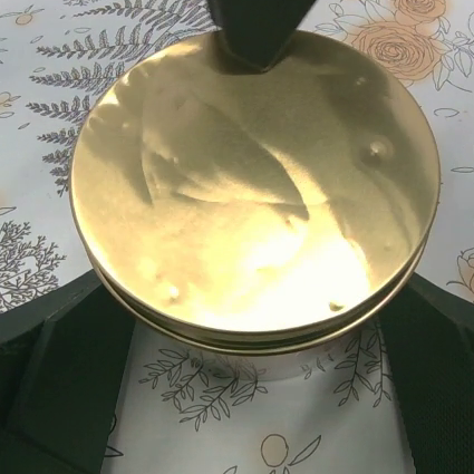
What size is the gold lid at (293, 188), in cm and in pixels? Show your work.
Actual size ~ 7.7 cm
Edge pixels: (70, 188), (438, 188)
Apparent size = 438 - 70 = 368 px
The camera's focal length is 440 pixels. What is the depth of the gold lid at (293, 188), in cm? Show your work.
Distance from the camera = focal length * actual size / apparent size = 440 * 7.7 / 368 = 9.2 cm
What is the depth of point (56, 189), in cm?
17.2
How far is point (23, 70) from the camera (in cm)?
20.5
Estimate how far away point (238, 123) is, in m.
0.099
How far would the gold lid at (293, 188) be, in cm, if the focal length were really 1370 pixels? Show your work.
Distance from the camera = focal length * actual size / apparent size = 1370 * 7.7 / 368 = 28.7 cm
